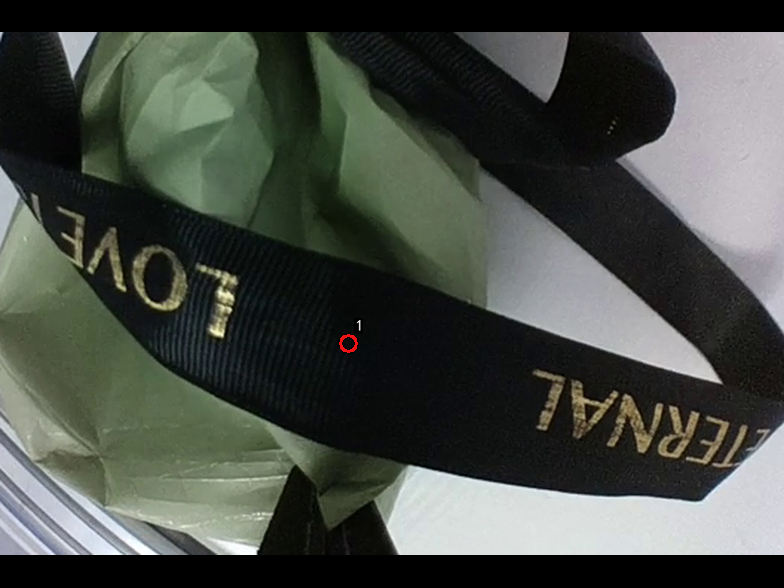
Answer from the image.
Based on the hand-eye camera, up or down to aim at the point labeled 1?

Up, in its own frame.

